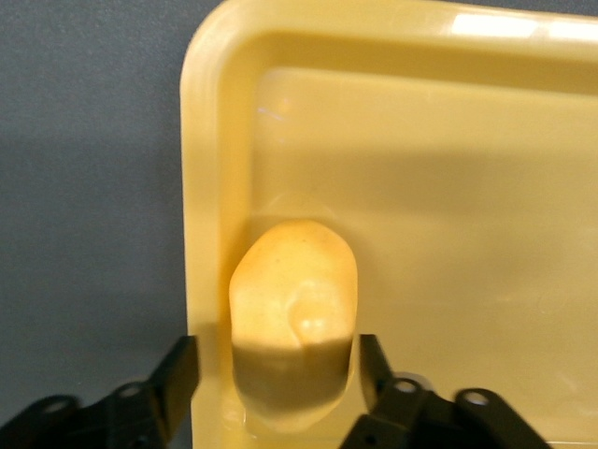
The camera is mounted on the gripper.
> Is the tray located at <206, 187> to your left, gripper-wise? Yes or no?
yes
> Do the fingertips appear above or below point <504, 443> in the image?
above
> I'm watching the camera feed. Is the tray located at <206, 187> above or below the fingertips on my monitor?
above
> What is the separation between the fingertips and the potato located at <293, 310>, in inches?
1.5
